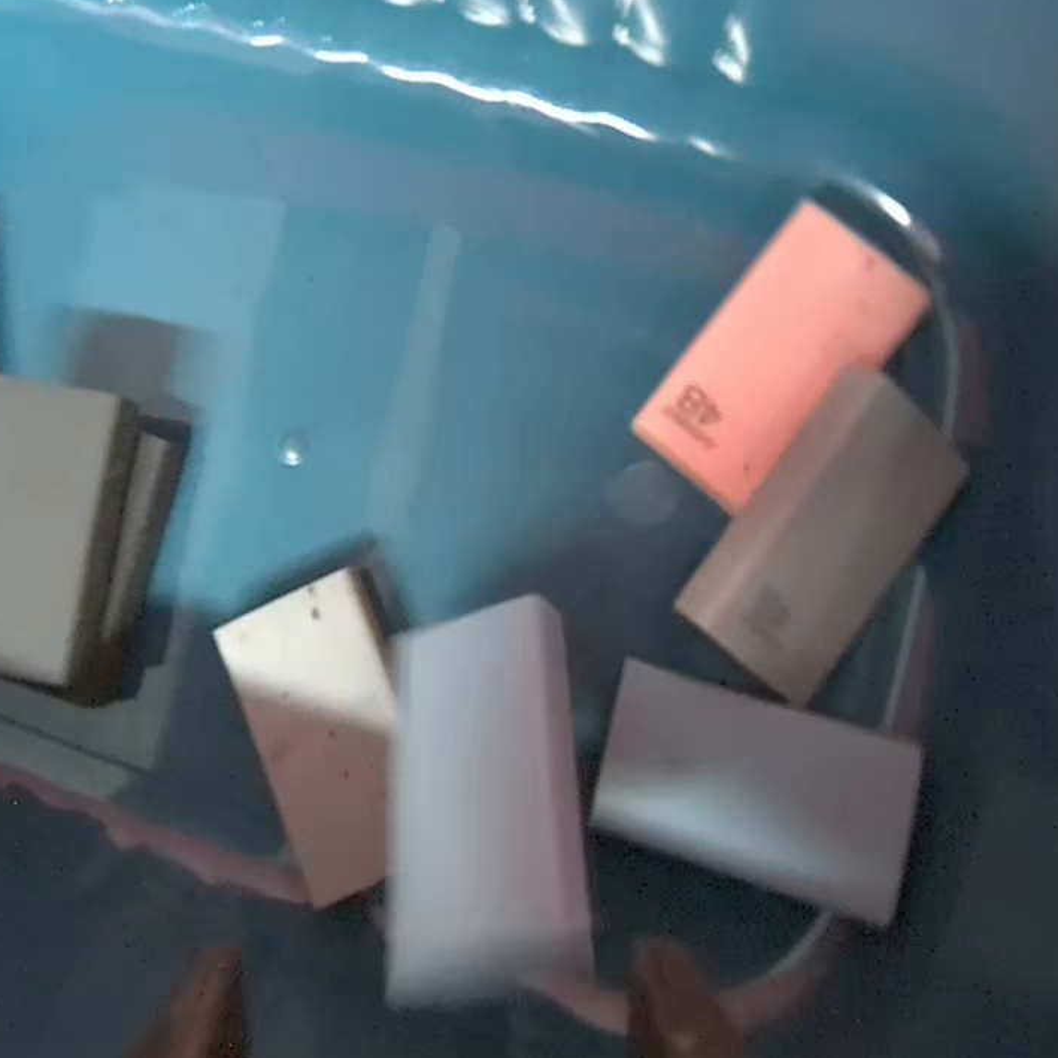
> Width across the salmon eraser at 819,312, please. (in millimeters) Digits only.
20
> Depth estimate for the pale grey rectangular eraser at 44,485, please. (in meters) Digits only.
0.163
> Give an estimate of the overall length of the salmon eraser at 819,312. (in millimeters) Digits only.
45
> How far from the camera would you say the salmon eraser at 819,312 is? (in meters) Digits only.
0.160
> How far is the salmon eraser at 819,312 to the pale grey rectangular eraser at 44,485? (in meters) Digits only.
0.127
